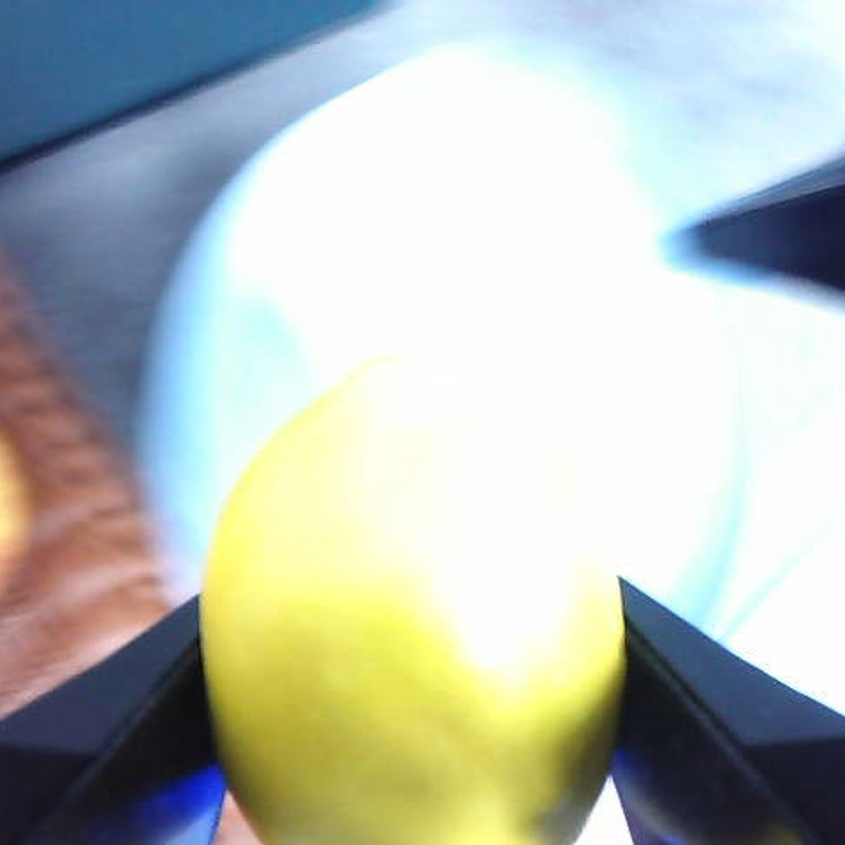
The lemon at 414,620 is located 5.3 cm from the end effector's fingertips.
